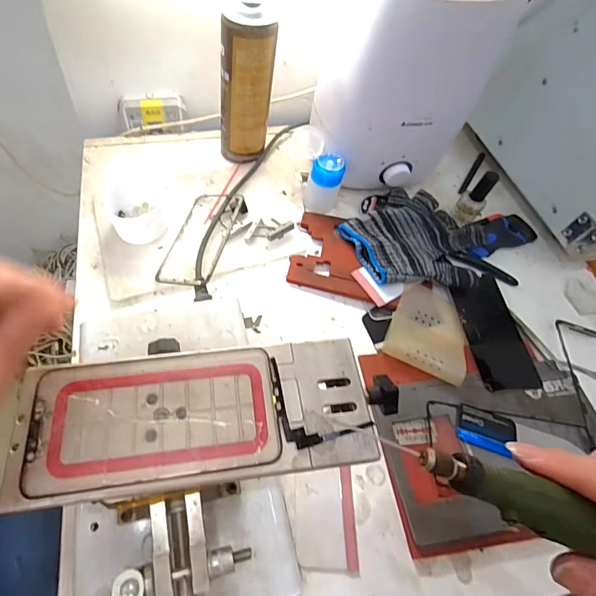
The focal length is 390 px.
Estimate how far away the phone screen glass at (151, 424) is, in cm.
22.9
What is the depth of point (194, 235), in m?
0.465
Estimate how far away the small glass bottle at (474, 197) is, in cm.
51.3
